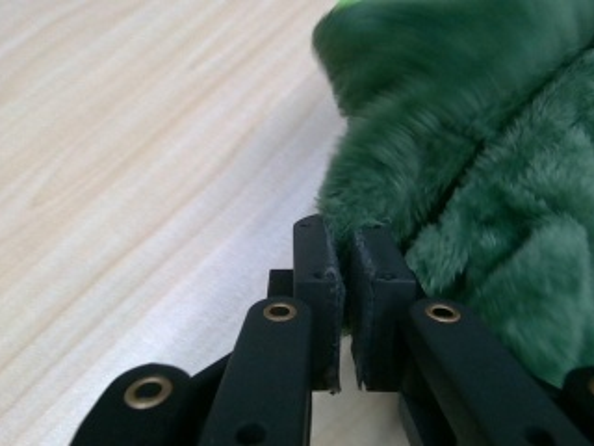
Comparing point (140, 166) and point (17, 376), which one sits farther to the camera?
point (140, 166)

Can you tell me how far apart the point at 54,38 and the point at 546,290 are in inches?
10.56

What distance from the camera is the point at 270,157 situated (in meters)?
0.183

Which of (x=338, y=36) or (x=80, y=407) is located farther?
(x=80, y=407)

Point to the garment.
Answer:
[520, 168]

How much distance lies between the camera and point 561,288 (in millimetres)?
84

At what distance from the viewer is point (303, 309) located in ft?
0.236

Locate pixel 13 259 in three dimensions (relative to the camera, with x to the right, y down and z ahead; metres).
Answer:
(-0.118, 0.015, 0.168)

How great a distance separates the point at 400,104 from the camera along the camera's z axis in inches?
4.14

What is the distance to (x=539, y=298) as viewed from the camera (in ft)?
0.279

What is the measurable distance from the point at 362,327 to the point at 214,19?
0.683ft

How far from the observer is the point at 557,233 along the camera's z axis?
0.087 m

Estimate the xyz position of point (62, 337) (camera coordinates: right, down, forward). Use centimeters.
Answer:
(-8.9, 4.3, 15.2)

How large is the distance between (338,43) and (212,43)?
13.5 cm

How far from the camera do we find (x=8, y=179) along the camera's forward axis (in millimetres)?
187

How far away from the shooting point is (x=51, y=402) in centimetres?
14.2

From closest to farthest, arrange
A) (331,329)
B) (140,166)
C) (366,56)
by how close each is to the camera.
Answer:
(331,329) → (366,56) → (140,166)

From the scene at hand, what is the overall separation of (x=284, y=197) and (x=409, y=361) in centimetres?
10.8
